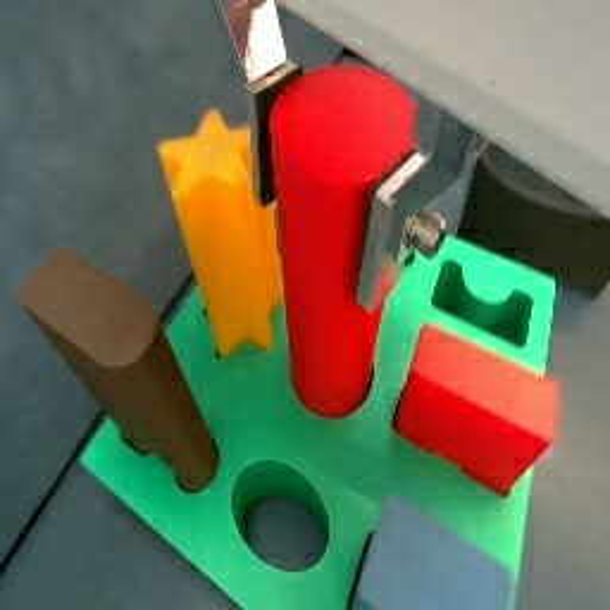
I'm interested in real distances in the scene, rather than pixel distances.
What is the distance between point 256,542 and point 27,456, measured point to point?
I get 162 mm.
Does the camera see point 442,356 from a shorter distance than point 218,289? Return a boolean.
true
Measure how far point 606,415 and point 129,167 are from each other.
I get 397 mm.
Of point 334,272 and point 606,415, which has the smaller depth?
I'd say point 334,272.
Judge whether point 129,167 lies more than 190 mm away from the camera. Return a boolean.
true
